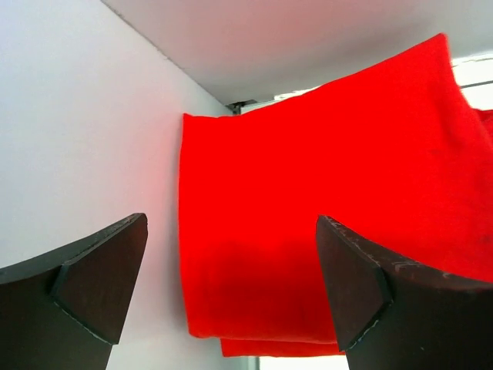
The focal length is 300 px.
The image puts the red cloth at (x=384, y=150) at a depth of 249 millimetres.
The arm's lateral step to align the jaws with the red cloth at (x=384, y=150) is 123 millimetres to the right.
